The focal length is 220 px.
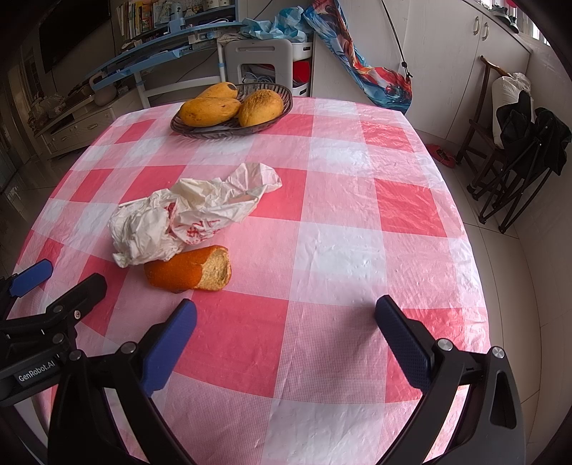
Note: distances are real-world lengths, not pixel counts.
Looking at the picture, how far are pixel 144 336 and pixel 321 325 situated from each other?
85 millimetres

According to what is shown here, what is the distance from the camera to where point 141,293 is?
0.381 feet

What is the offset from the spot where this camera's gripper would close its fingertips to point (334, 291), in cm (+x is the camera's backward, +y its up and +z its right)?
(1.1, 0.8, 2.6)

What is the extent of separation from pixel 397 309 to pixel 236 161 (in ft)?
0.554

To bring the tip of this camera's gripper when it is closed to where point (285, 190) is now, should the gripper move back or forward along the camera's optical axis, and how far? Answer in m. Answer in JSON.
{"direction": "forward", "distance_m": 0.033}

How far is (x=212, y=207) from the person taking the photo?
0.355 ft

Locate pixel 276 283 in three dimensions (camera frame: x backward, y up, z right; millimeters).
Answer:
(-122, -24, -5)

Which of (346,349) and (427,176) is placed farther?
(427,176)

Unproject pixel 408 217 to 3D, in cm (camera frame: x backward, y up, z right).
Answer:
(-14.6, 1.7, 9.2)

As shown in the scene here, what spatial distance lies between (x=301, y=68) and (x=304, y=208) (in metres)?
0.990

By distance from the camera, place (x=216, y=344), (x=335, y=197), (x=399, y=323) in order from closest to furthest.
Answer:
(x=399, y=323), (x=216, y=344), (x=335, y=197)

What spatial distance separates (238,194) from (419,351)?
12.4 centimetres

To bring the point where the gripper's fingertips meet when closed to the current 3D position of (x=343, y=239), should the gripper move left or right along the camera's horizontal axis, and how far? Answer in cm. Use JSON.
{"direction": "right", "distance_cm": 3.5}

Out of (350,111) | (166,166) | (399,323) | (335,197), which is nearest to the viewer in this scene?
(399,323)

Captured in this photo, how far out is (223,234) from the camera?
0.141 m

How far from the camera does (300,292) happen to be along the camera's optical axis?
119 mm

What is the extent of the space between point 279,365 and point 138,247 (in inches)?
3.41

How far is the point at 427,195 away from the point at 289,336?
0.159m

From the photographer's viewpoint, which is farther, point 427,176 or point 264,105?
point 264,105

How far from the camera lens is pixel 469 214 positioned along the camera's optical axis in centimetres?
72.5

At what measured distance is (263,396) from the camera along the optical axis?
0.087m

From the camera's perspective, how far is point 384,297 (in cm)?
10.2

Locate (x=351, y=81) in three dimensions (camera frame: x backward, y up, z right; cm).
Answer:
(-78.6, 72.9, 30.1)

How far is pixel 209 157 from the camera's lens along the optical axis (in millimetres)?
190

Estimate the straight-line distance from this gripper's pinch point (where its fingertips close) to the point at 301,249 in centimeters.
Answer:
3.3

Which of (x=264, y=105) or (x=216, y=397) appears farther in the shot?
(x=264, y=105)

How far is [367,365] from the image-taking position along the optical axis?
94 mm
